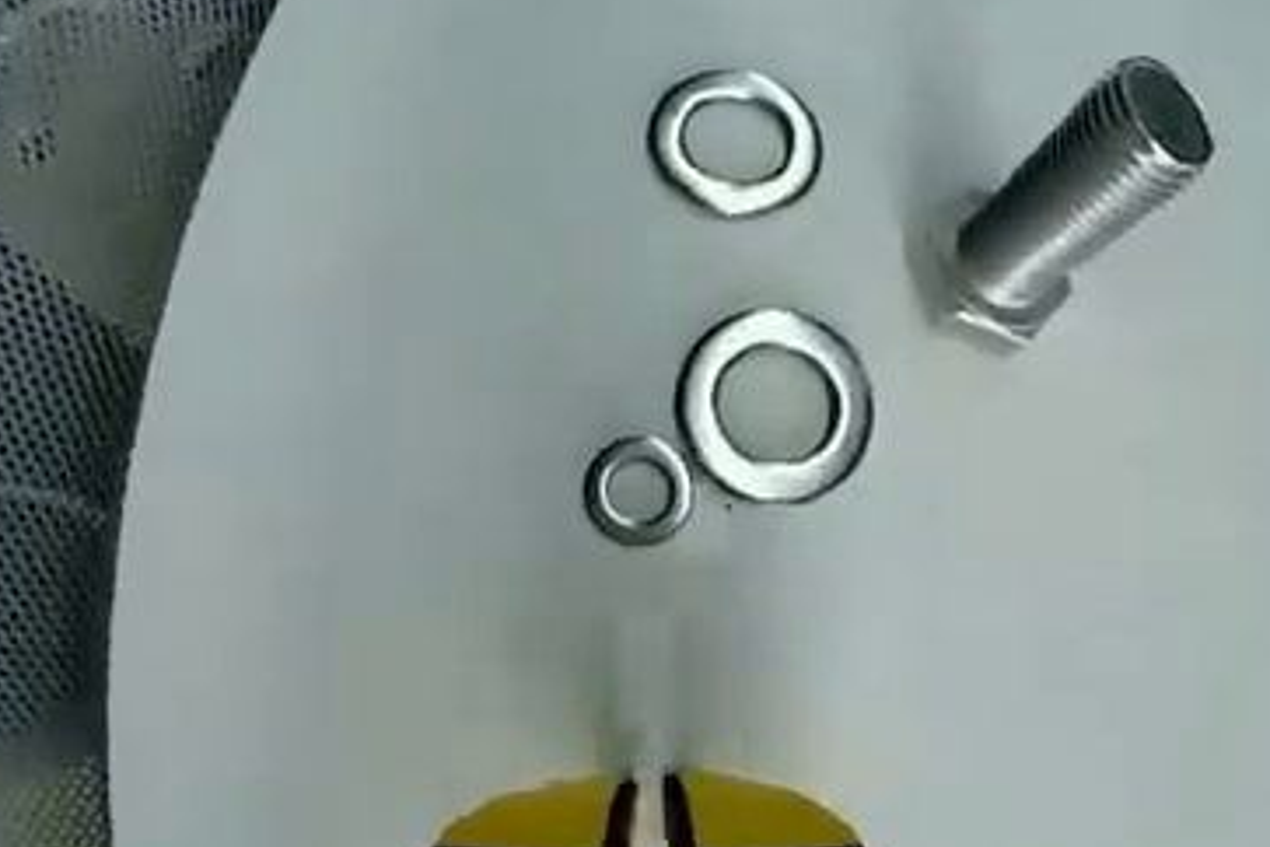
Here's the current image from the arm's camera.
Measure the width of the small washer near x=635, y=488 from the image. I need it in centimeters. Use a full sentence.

Width-wise, the small washer near x=635, y=488 comes in at 1.9 cm.

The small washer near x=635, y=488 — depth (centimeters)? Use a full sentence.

Looking through the camera, the small washer near x=635, y=488 is about 13.2 cm away.

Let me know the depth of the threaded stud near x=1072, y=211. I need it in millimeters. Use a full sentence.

From where the picture was taken, the threaded stud near x=1072, y=211 is about 93 mm away.

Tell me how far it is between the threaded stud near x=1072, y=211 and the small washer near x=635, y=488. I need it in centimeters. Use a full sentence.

The small washer near x=635, y=488 lies at a distance from the threaded stud near x=1072, y=211 of about 8.8 cm.

